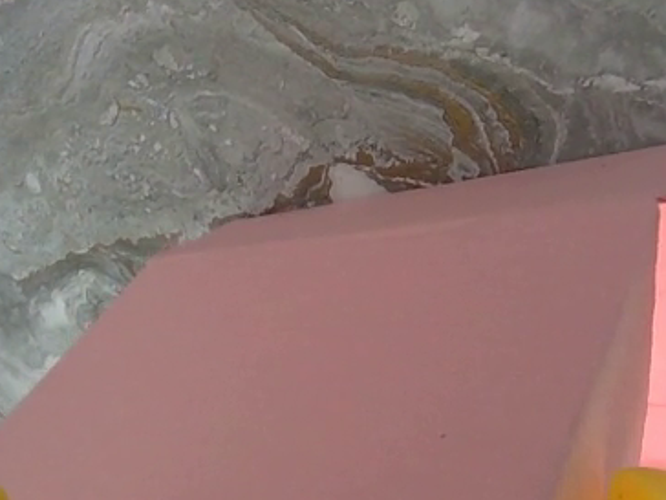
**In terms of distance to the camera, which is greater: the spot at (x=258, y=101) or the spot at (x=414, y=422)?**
The spot at (x=258, y=101)

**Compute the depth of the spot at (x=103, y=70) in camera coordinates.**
Approx. 24 centimetres

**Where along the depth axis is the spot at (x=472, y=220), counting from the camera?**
Approx. 14 centimetres

